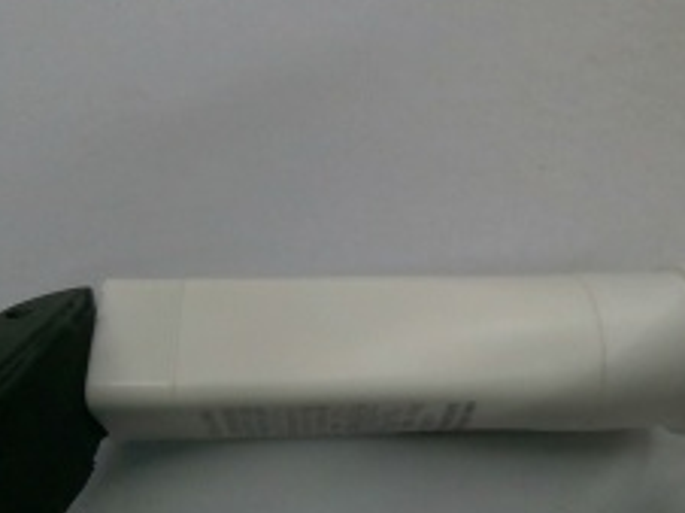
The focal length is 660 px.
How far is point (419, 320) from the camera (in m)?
0.08
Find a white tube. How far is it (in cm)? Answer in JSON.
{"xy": [313, 356], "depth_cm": 8.1}
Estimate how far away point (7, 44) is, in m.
0.14
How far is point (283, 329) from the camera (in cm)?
8.3
